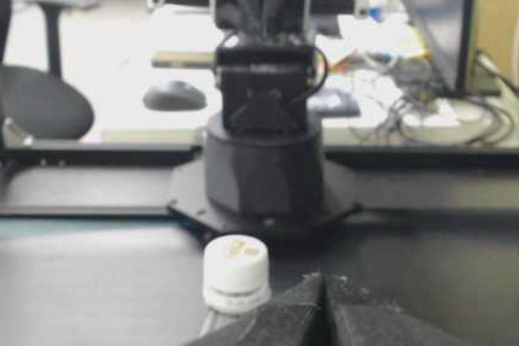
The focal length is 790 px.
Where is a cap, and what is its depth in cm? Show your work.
Pixel: (234, 271)
Edges: (203, 275), (268, 275)
Apparent size = 268 - 203 = 65 px
Physical size: about 3.2 cm
Depth = focal length * physical size / apparent size = 790 * 3.2 / 65 = 38.9 cm
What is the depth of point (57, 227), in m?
0.810
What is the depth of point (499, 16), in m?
2.075
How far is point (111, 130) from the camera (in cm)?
112.4
